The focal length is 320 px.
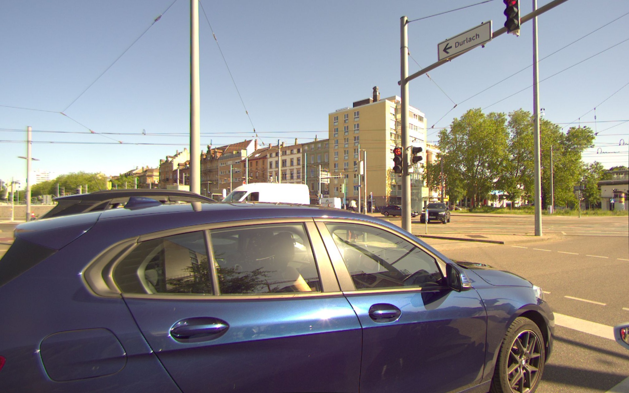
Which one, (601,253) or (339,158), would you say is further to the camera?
(339,158)

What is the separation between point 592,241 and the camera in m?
12.1

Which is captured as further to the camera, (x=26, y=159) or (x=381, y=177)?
(x=381, y=177)

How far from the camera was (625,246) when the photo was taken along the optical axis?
36.5 ft

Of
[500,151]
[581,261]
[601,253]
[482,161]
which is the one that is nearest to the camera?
[581,261]

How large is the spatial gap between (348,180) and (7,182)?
57.7 m

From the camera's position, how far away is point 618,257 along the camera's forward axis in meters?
8.76

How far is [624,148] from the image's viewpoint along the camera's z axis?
79.1 feet

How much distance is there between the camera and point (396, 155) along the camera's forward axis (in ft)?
33.5

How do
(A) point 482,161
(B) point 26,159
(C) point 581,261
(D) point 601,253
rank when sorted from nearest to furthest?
(C) point 581,261 < (D) point 601,253 < (B) point 26,159 < (A) point 482,161

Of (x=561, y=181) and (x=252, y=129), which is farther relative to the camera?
(x=561, y=181)

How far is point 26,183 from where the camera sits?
2500 centimetres

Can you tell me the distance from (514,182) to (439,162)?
16093 mm

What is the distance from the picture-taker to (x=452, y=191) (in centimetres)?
5935

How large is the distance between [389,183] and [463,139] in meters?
17.3

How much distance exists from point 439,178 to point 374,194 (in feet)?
47.0

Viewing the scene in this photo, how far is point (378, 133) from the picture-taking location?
68782 mm

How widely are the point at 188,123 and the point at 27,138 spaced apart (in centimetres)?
2549

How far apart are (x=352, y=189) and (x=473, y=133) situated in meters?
27.0

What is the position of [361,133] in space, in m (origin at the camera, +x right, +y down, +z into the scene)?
(9.97, -13.89, 71.50)

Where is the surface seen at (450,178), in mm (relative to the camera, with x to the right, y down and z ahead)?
(29432, -4332, 71099)

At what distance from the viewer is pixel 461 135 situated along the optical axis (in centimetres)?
6601

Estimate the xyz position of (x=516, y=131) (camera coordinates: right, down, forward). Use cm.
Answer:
(4065, -1327, 6566)
